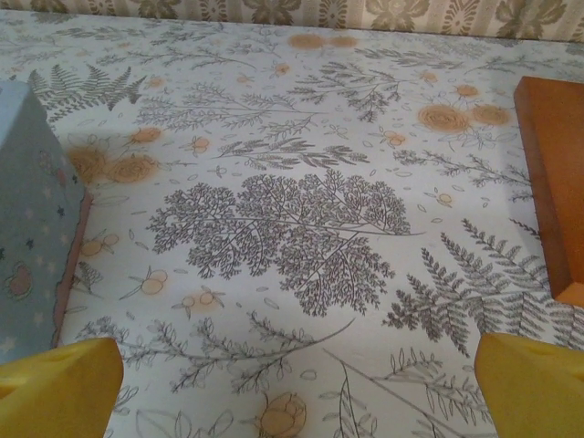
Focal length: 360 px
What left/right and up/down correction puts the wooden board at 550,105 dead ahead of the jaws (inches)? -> right 7.8, up 1.4
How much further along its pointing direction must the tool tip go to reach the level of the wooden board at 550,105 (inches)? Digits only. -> 8.4
